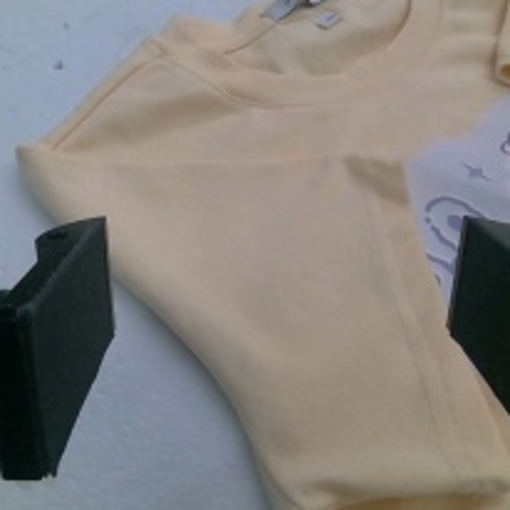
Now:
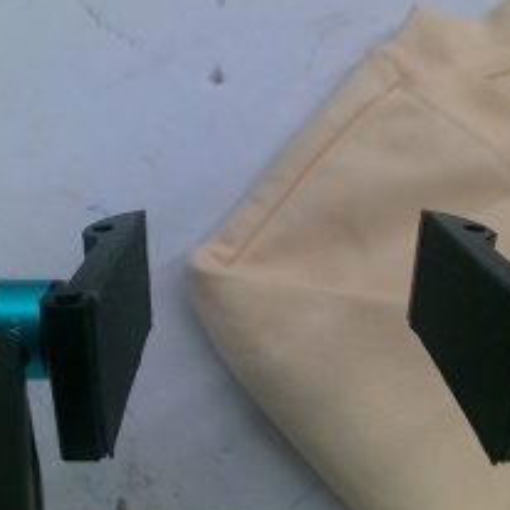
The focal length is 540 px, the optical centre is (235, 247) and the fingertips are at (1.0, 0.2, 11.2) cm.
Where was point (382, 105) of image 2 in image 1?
[147, 67]
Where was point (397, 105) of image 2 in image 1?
[156, 66]
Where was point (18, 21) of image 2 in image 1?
out of view
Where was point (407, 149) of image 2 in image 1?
[158, 88]
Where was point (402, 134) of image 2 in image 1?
[155, 80]
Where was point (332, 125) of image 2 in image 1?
[115, 79]
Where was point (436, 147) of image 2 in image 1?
[177, 85]
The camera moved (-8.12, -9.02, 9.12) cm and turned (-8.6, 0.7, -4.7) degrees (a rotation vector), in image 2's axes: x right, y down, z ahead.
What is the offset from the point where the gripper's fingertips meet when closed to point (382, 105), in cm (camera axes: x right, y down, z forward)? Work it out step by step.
Match in image 1: (147, 67)
Lens distortion: small
Corrected for the turn = (147, 67) rotated by (8.6, -0.7, 4.7) degrees = (154, -37)
Disparity in x = 154 - 382 = -228 px
Pixels from centre = 154 - 235 = -81 px
Depth = (focal length * move right - pixels from centre * move ahead) / disparity = (540 * (-8.12) - (-81) * 9.12) / (-228) = (-4384.8 - (-738.72)) / (-228) = -3646.08 / (-228) = 16.0 cm
Right of the camera = (x - centre x) * depth / focal length = (382 - 235) * 16.0 / 540 = 4.4 cm
Down from the camera = (y - centre y) * depth / focal length = (105 - 247) * 16.0 / 540 = -4.2 cm
Offset = (right, down, depth) - fingertips = (4.4, -4.2, 16.0) - (1.0, 0.2, 11.2) = (3.4, -4.4, 4.8) cm
Would closing now pinch that exact spot? no
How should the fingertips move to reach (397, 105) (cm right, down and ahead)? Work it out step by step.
Match in image 1: (156, 66)
Lens distortion: small
Corrected for the turn = (156, 66) rotated by (8.6, -0.7, 4.7) degrees = (163, -37)
Disparity in x = 163 - 397 = -234 px
Pixels from centre = 163 - 235 = -72 px
Depth = (focal length * move right - pixels from centre * move ahead) / disparity = (540 * (-8.12) - (-72) * 9.12) / (-234) = (-4384.8 - (-656.64)) / (-234) = -3728.16 / (-234) = 15.9 cm
Right of the camera = (x - centre x) * depth / focal length = (397 - 235) * 15.9 / 540 = 4.8 cm
Down from the camera = (y - centre y) * depth / focal length = (105 - 247) * 15.9 / 540 = -4.2 cm
Offset = (right, down, depth) - fingertips = (4.8, -4.2, 15.9) - (1.0, 0.2, 11.2) = (3.8, -4.4, 4.7) cm
Would closing now pinch that exact spot? no
